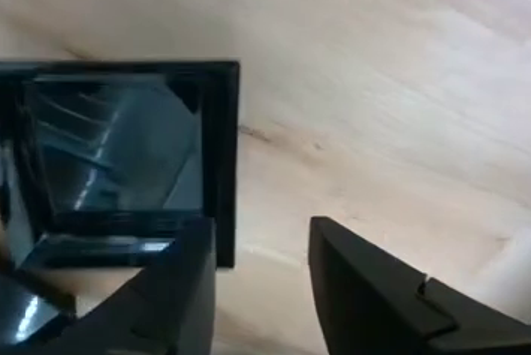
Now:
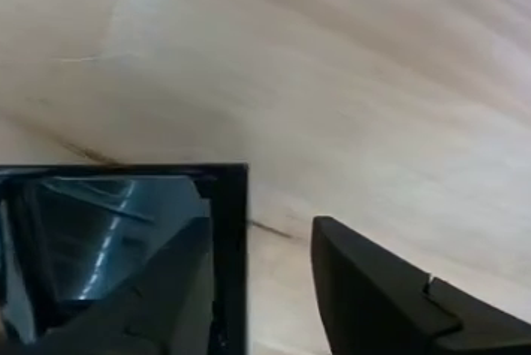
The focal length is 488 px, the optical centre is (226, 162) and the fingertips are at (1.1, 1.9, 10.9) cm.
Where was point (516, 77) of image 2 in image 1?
out of view
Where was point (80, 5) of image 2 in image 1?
out of view
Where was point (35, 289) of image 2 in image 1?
[32, 200]
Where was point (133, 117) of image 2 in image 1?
[126, 16]
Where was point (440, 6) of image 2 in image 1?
out of view
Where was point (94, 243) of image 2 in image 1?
[89, 150]
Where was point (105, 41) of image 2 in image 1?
out of view
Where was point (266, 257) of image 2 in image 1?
[252, 162]
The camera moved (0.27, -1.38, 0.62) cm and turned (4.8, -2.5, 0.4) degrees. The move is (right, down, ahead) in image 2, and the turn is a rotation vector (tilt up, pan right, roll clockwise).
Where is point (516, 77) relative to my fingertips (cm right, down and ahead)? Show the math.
Same point in image 1: out of view, so can't triangulate
Depth by eye ≈ 10.8 cm
Right of the camera = (x − centre x) × depth / focal length = (516 − 226) × 10.8 / 488 = 6.4 cm
Down from the camera = (y − centre y) × depth / focal length = (77 − 162) × 10.8 / 488 = -1.9 cm
Offset = (right, down, depth) − fingertips = (6.4, -1.9, 10.8) − (1.1, 1.9, 10.9) = (5.3, -3.8, -0.1) cm
Between the fingers? no
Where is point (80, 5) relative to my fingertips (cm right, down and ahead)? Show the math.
Same point in image 1: out of view, so can't triangulate
Depth by eye ≈ 10.3 cm
Right of the camera = (x − centre x) × depth / focal length = (80 − 226) × 10.3 / 488 = -3.1 cm
Down from the camera = (y − centre y) × depth / focal length = (5 − 162) × 10.3 / 488 = -3.3 cm
Offset = (right, down, depth) − fingertips = (-3.1, -3.3, 10.3) − (1.1, 1.9, 10.9) = (-4.2, -5.2, -0.6) cm
Between the fingers? no
